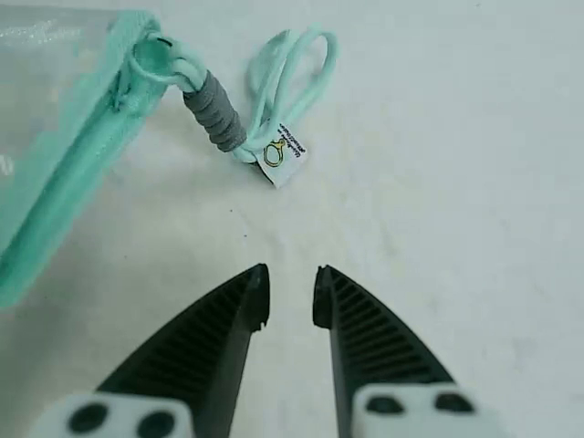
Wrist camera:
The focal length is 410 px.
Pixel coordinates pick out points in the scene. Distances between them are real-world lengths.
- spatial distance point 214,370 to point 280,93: 0.178 meters
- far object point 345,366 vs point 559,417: point 559,417
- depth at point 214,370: 0.090 meters
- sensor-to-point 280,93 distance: 0.234 meters
